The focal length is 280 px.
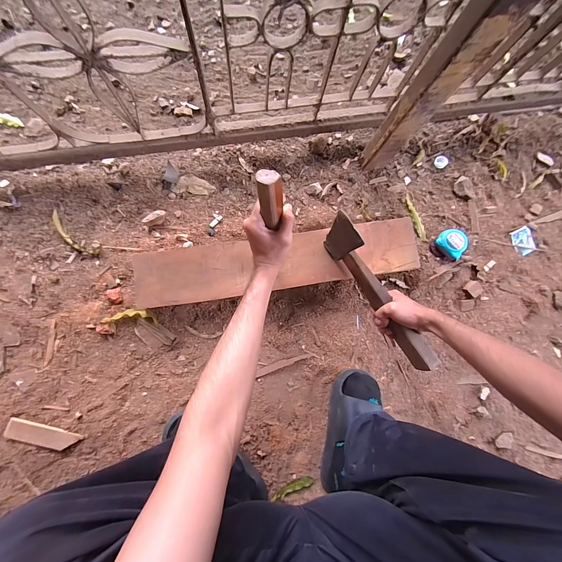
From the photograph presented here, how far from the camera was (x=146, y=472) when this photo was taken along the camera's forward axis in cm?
33.3

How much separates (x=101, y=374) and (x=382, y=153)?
2.545ft

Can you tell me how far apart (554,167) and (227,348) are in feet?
3.203

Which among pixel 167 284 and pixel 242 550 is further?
pixel 167 284

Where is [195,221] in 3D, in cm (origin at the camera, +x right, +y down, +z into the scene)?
(-20.3, -14.0, 65.1)

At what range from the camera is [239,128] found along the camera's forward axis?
612mm

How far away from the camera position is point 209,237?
2.109ft

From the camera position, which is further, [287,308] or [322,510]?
[287,308]

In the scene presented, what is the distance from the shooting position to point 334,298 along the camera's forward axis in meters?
0.645

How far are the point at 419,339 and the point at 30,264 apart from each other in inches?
32.50

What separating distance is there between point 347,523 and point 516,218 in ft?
2.602

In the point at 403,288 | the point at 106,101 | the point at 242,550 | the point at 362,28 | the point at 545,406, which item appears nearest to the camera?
the point at 545,406

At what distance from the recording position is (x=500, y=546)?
0.827 feet

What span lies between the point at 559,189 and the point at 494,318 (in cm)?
41.1

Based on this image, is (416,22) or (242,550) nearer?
(242,550)

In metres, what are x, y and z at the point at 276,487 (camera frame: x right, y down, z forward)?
(-0.009, 0.440, 0.587)

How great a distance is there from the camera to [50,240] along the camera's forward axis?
0.613 metres

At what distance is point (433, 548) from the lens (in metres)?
0.296

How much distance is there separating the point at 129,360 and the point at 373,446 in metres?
0.504

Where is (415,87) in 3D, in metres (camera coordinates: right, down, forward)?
(0.220, -0.317, 0.450)

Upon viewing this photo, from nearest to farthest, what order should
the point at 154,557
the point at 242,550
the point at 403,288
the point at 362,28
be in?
the point at 154,557 < the point at 242,550 < the point at 362,28 < the point at 403,288

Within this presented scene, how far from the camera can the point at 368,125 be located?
2.143 feet

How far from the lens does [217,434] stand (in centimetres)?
30.8
